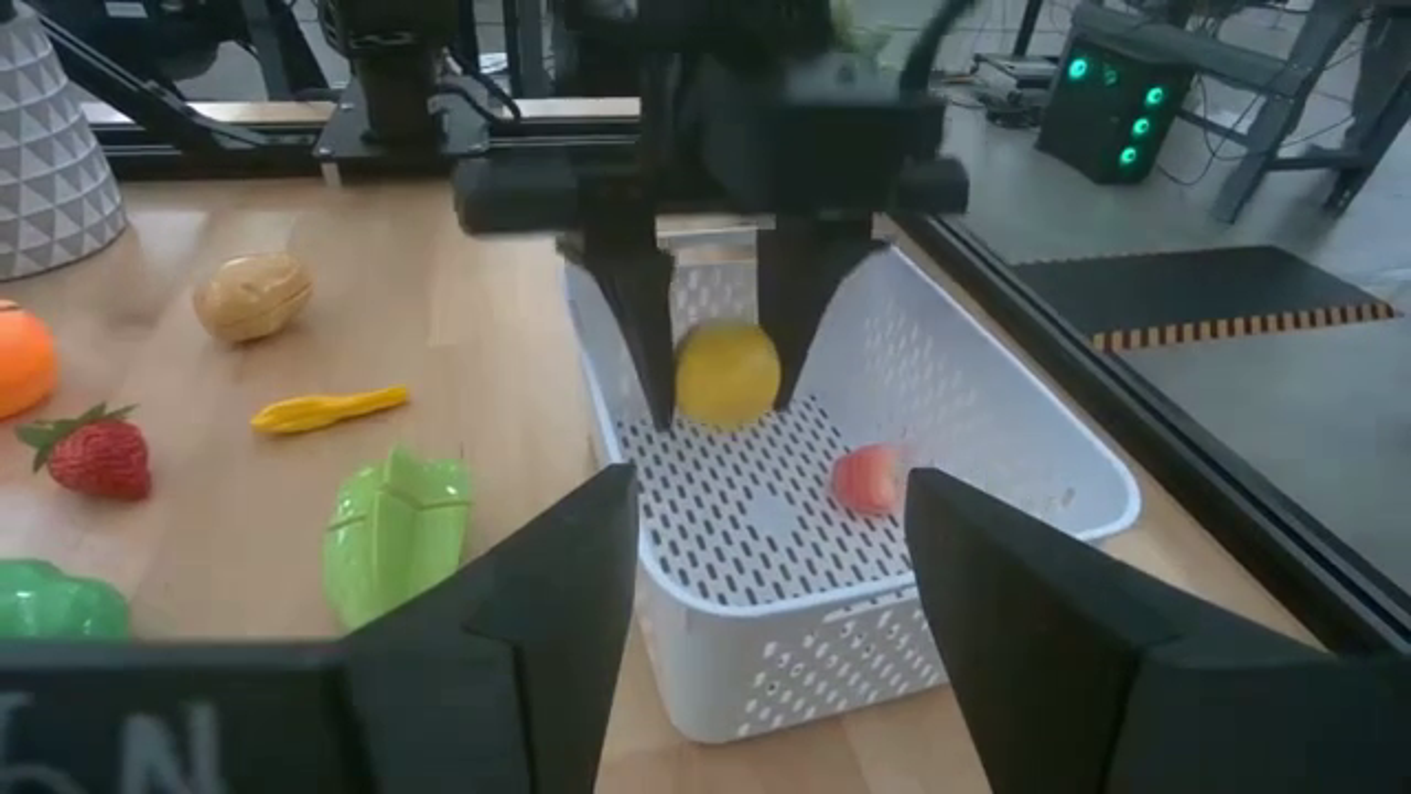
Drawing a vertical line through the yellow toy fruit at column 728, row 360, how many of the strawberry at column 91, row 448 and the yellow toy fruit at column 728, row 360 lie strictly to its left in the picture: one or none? One.
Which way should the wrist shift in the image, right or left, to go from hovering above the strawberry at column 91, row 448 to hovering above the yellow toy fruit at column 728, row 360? Right.
